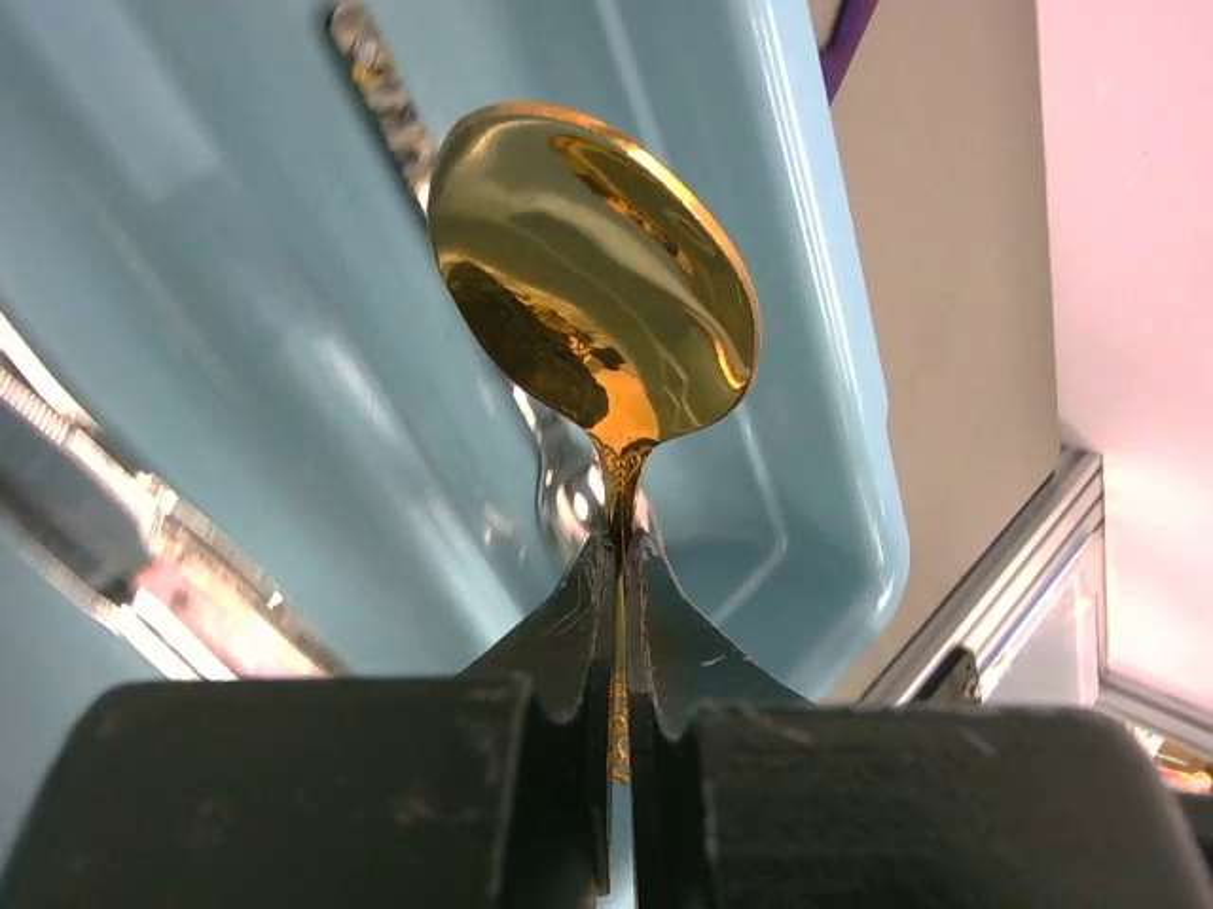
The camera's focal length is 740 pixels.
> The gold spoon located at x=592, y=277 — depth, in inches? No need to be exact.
Around 5 inches.
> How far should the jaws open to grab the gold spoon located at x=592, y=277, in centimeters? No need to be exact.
Around 6 centimeters.
